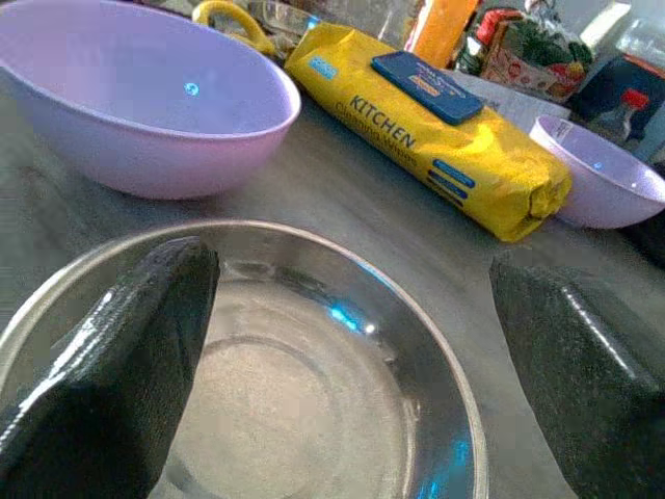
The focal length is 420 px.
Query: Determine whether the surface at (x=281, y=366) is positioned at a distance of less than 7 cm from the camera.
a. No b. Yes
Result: a. No
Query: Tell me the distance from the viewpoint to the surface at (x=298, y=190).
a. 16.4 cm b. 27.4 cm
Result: b. 27.4 cm
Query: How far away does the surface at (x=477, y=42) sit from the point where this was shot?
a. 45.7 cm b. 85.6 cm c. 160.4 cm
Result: a. 45.7 cm
